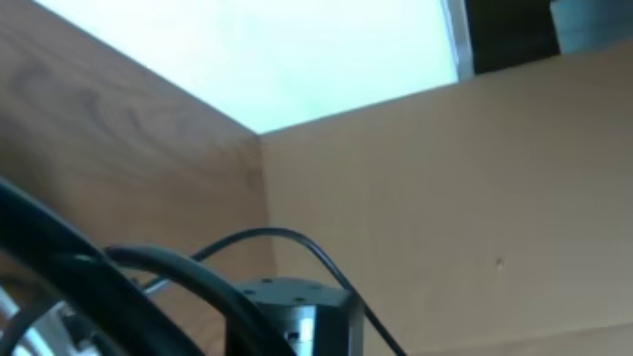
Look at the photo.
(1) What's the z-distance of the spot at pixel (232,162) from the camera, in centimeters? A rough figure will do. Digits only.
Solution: 92
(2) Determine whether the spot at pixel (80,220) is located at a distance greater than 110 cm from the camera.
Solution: no
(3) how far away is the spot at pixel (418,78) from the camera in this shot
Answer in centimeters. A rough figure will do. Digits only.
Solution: 91
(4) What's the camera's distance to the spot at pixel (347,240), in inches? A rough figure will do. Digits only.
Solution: 38
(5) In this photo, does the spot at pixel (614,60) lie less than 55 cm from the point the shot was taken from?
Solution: no
